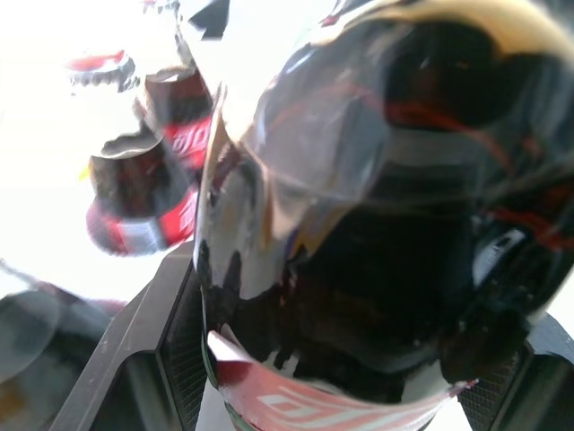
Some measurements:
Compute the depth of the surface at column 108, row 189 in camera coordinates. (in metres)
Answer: 0.178 metres.
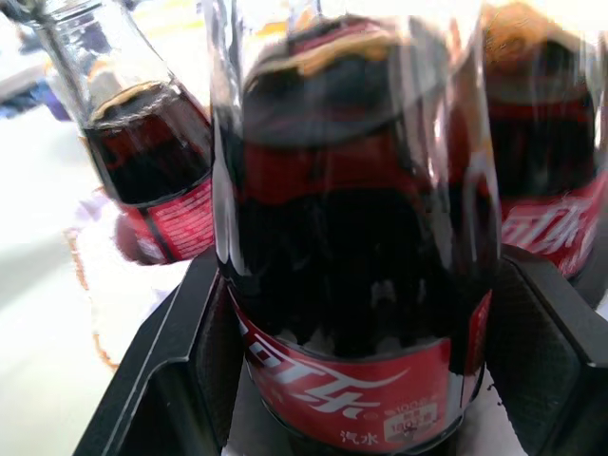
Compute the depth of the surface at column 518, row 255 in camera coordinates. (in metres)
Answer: 0.073 metres.
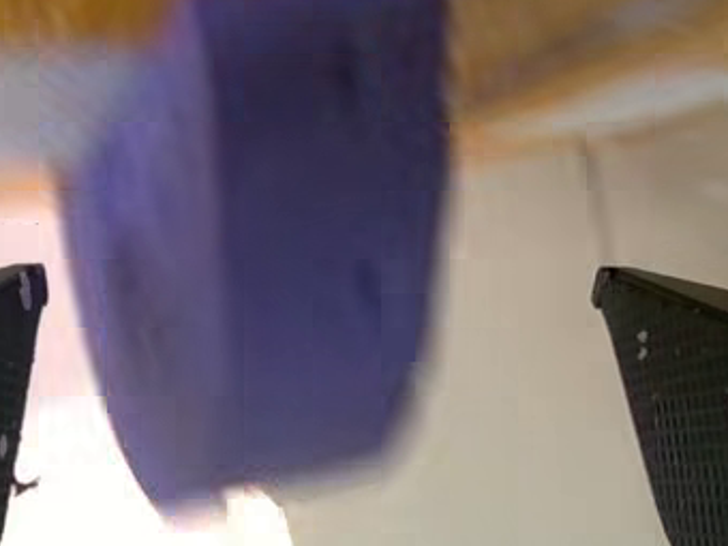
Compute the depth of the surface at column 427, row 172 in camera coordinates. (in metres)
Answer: 0.074 metres.
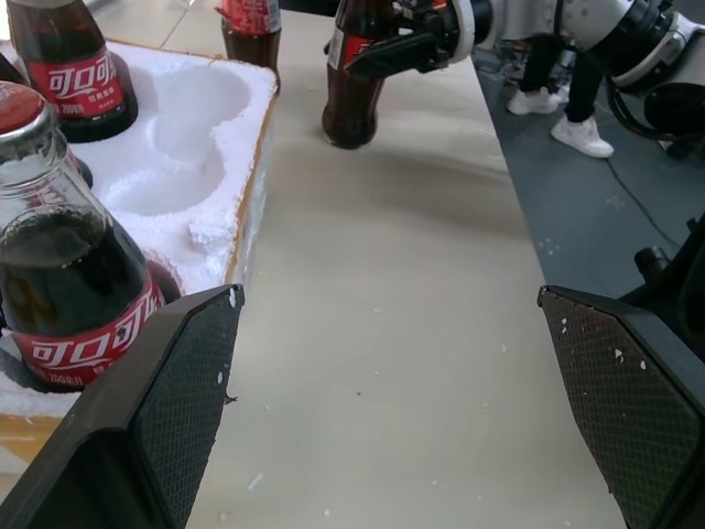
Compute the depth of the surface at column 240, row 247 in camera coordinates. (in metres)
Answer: 0.214 metres.
